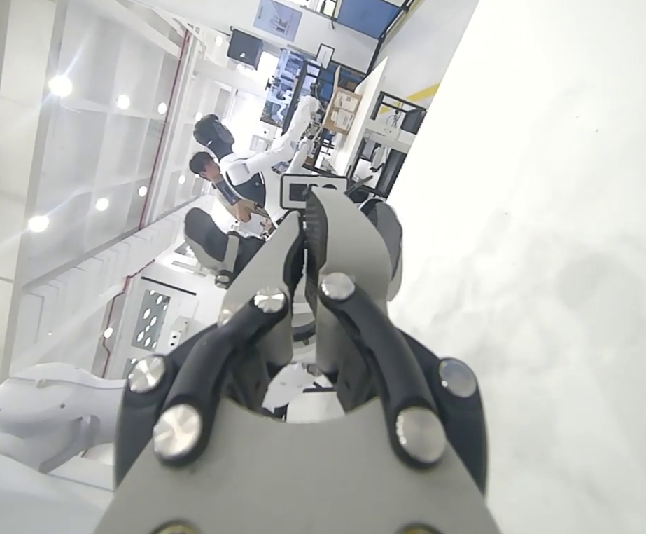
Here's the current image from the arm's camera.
(1) depth from camera for point (145, 214)
Give it in metres. Tell me briefly.
Solution: The distance from the camera to point (145, 214) is 5.79 meters.
(2) Work out how far point (474, 336) is from the camera's viewpoint. Give it in metres. Answer in a sentence.
Solution: As far as I can tell, point (474, 336) is 0.30 meters from the camera.
(3) Tell me how far into the scene point (523, 384) sits, measured from the camera. Give it in metres. Tell me briefly.
Solution: Along the camera's viewing axis, point (523, 384) is 0.24 meters out.
(4) Tell me the distance between the camera and point (571, 382). Give it in metres. Answer in a sentence.
Solution: From where the picture was taken, point (571, 382) is about 0.21 meters away.
(5) How big is the depth gap between point (80, 179) and point (54, 2)? Give it in metres. Answer in a sentence.
Solution: Point (80, 179) sits deeper in the scene than point (54, 2), by 1.49 meters.
(6) What's the range from the camera to point (145, 15)? Give it in metres. Tell me briefly.
Solution: The camera is separated from point (145, 15) by 4.20 meters.
(7) Between point (145, 15) and point (54, 2), how far is it? Give it in metres. Tell me briefly.
Solution: Point (54, 2) and point (145, 15) sit about 1.73 meters from each other.
